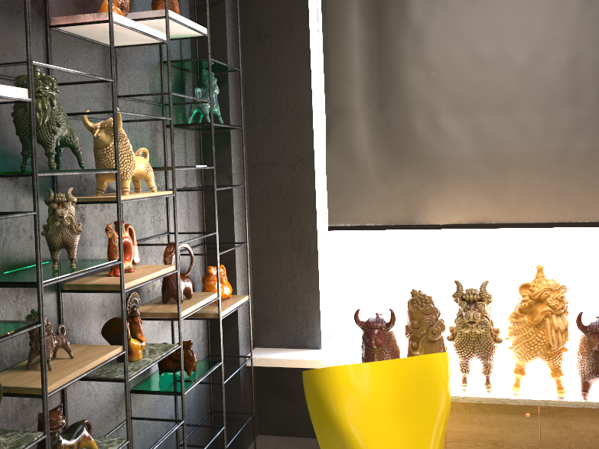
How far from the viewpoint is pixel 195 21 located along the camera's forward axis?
3.93 meters

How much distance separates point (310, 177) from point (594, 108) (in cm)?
168

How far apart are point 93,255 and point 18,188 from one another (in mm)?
557

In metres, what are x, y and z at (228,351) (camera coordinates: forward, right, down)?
(4.11, -0.43, 0.76)

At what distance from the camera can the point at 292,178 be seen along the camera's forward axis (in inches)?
166

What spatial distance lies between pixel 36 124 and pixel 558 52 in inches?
115

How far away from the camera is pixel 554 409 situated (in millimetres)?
3392

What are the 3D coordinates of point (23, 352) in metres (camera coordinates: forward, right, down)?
(2.40, -0.97, 0.44)

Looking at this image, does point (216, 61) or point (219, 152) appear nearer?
point (216, 61)

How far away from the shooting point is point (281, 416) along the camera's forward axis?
4.39 m

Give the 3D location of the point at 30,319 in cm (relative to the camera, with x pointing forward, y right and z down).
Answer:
(225, -88, 31)

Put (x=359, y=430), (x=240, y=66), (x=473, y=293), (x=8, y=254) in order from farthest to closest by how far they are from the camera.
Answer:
(x=240, y=66)
(x=473, y=293)
(x=359, y=430)
(x=8, y=254)

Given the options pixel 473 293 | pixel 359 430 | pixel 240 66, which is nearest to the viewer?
pixel 359 430

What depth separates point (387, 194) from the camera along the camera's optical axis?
13.4 feet

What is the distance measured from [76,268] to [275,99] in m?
2.17

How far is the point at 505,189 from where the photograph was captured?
12.9ft

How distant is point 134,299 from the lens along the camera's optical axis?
2.87m

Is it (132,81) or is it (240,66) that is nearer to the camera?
(132,81)

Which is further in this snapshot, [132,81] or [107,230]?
[132,81]

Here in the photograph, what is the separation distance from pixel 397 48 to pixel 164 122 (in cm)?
147

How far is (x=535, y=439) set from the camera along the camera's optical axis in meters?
3.43

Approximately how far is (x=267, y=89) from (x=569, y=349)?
94.8 inches

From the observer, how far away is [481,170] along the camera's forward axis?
3933 mm
